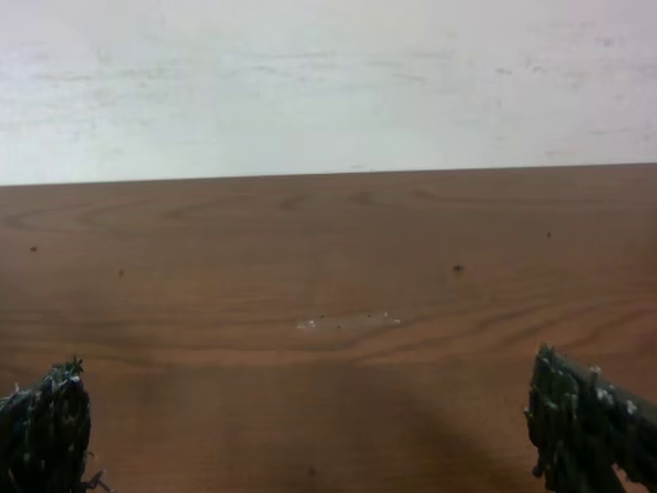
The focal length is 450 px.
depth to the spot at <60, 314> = 0.36 m
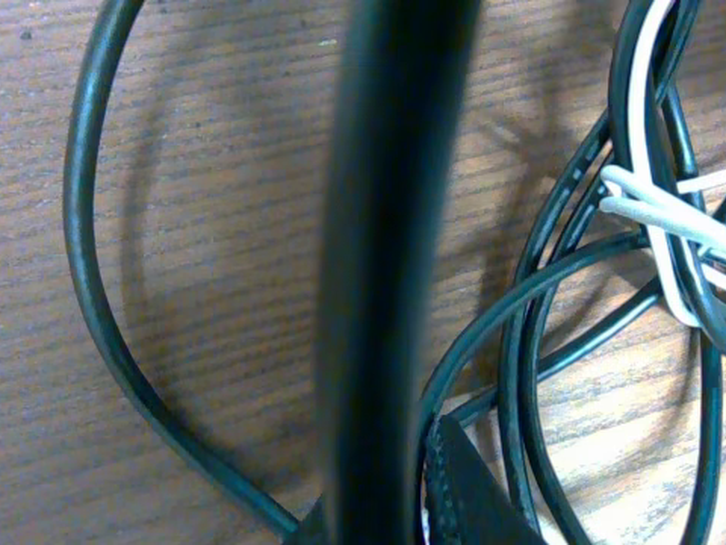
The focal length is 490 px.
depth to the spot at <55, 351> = 0.11 m
